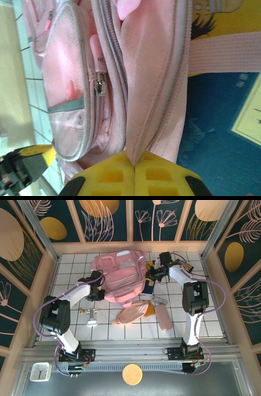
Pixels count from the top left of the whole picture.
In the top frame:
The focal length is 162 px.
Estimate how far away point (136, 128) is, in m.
0.083
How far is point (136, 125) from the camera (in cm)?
8.3
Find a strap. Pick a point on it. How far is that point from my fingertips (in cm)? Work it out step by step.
Where the fingertips would meet: pixel (133, 159), depth ≈ 9.3 cm
Strap: pixel (224, 55), depth ≈ 12.4 cm
Ahead = object depth − fingertip depth = 12.4 − 9.3 = 3.1 cm
Right of the fingertips ≈ 7.1 cm
Down from the fingertips ≈ -6.9 cm
Straight-line distance = √(ahead² + right² + down²) = √(3.1² + 7.1² + (-6.9)²) = 10.4 cm
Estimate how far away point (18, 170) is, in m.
0.291
